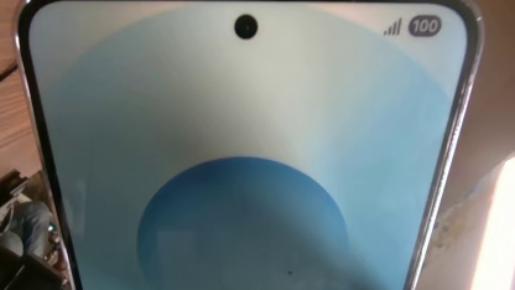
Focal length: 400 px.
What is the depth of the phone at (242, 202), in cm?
7.2
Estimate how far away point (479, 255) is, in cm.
238.4
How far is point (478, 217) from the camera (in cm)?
256.7
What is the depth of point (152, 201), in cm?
7.2
